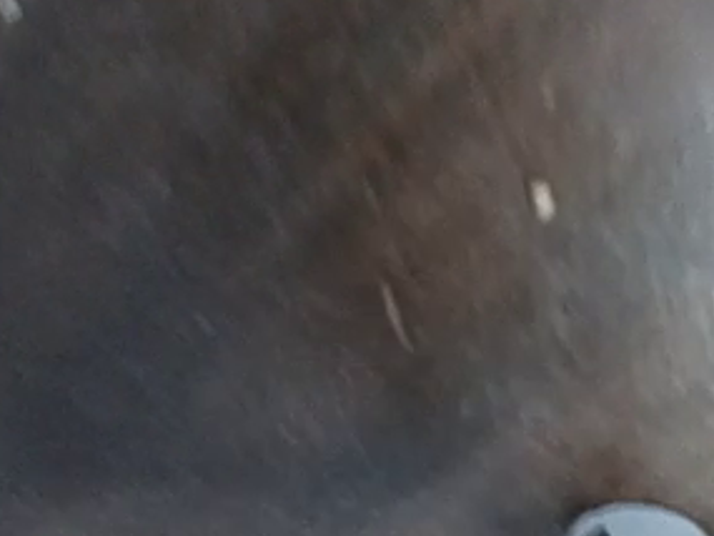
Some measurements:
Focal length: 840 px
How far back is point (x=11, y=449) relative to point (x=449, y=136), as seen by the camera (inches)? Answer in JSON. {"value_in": 1.2}
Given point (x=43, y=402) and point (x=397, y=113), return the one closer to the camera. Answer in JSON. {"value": "point (x=397, y=113)"}
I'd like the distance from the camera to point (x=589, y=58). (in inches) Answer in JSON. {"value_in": 3.2}
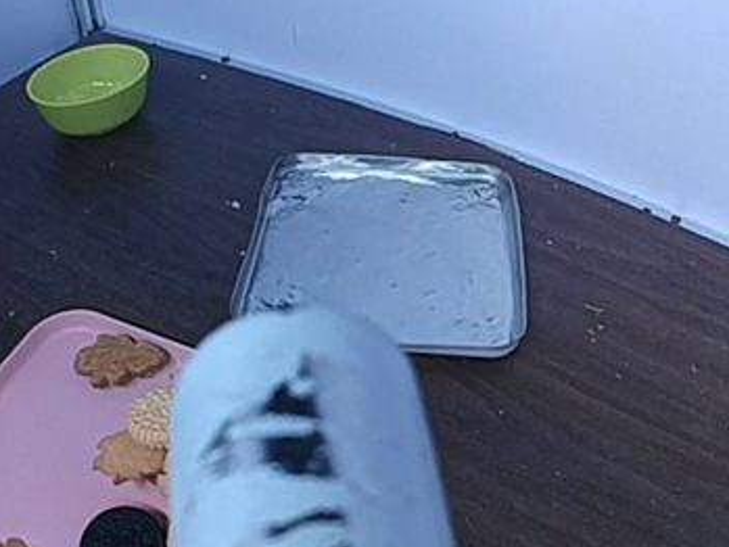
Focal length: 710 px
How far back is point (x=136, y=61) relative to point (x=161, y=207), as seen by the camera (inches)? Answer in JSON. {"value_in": 3.3}
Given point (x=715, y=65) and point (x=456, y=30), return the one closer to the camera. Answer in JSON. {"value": "point (x=715, y=65)"}
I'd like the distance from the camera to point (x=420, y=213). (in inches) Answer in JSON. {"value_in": 20.5}
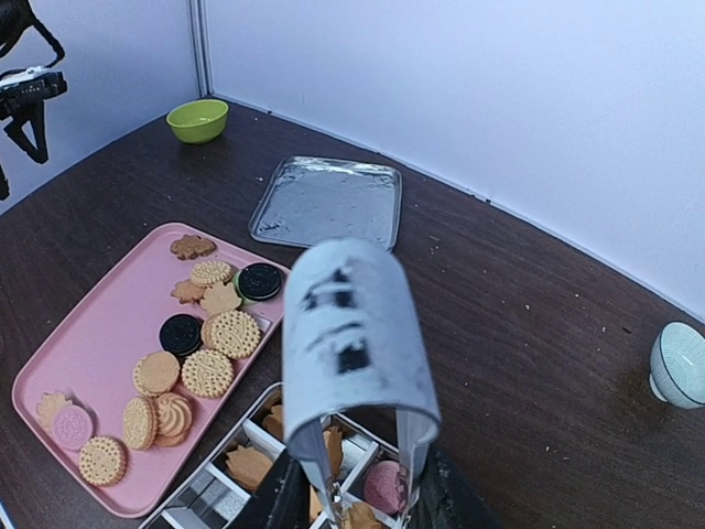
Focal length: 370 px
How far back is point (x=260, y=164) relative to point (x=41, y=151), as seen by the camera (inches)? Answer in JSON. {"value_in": 9.4}
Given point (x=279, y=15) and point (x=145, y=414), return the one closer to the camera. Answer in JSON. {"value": "point (x=145, y=414)"}
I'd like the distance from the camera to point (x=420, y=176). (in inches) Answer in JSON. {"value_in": 22.6}
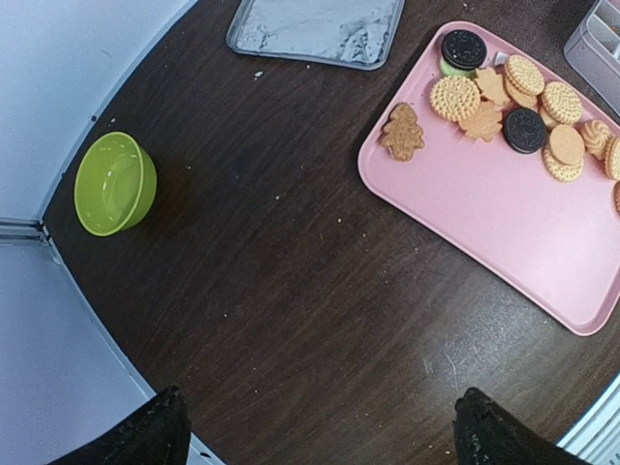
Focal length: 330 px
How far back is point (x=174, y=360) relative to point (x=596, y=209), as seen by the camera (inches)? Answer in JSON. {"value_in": 3.2}
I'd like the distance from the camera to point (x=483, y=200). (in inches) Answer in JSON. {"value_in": 10.7}
